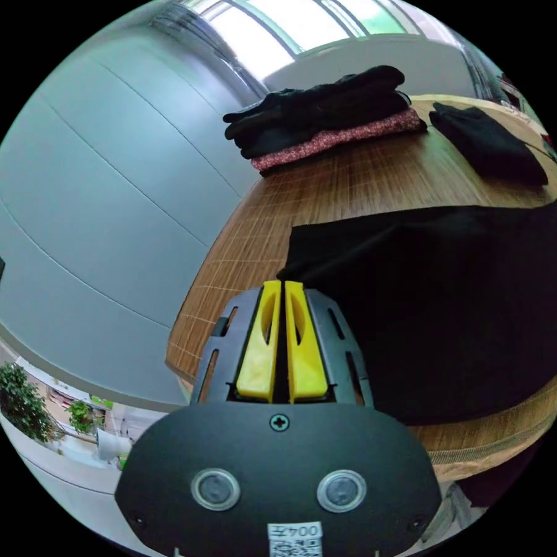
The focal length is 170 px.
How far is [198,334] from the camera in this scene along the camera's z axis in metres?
0.308

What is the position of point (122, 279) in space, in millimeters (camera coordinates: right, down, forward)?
(-813, -8, 699)

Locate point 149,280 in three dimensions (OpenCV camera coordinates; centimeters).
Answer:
(-72.4, 0.6, 82.8)

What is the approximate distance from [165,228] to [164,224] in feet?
0.094

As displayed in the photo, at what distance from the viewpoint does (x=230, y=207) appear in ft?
4.494

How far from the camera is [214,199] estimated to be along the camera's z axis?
122.9 centimetres

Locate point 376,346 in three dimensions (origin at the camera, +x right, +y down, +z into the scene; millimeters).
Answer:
(104, 70, 159)

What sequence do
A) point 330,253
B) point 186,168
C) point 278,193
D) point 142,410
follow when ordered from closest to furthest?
point 330,253 < point 278,193 < point 142,410 < point 186,168

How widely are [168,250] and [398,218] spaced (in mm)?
1106

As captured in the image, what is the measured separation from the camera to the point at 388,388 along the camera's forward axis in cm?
12.9

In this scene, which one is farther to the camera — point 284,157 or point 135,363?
point 135,363

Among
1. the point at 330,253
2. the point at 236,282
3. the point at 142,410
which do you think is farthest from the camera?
the point at 142,410

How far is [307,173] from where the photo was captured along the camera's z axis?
0.481m

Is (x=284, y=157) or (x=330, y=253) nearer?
(x=330, y=253)

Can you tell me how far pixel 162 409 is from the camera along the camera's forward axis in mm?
766

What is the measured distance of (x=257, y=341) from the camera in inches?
3.11

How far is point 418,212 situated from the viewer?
20.9 centimetres

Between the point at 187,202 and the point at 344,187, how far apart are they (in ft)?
3.501

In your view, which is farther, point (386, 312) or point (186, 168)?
point (186, 168)

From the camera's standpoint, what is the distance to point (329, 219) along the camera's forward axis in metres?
0.320

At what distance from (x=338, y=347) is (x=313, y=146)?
2.002 ft

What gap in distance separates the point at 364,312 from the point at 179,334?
0.356 m

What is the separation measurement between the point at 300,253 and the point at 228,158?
1.535 m
